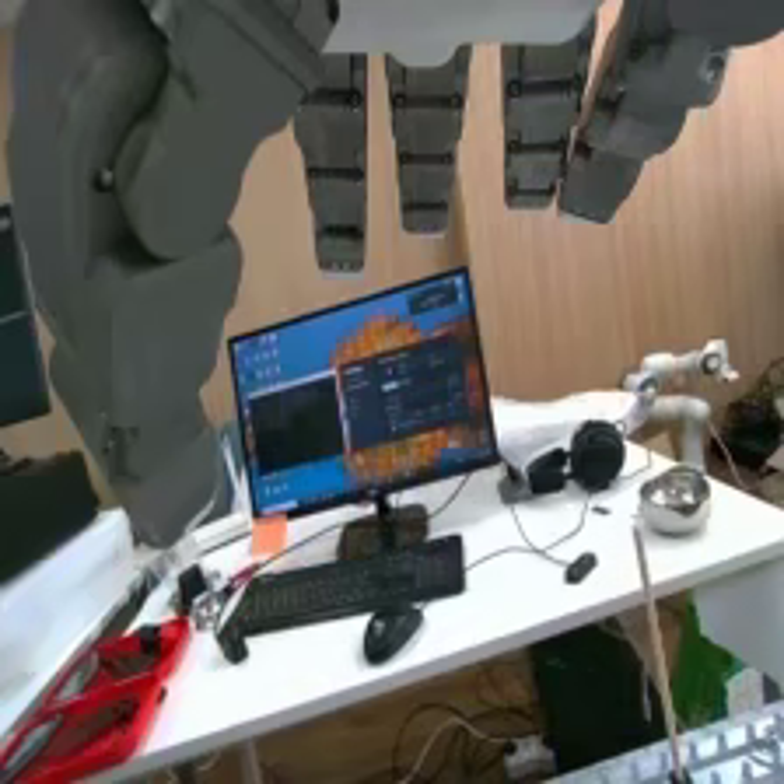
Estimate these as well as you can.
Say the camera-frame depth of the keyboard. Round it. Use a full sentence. The photo places the keyboard at a depth of 86 centimeters.
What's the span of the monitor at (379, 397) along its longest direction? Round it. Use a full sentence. The longest measurement of the monitor at (379, 397) is around 54 centimeters.
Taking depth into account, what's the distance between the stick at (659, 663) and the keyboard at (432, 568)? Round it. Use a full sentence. The estimated distance from the keyboard at (432, 568) to the stick at (659, 663) is 57 centimeters.
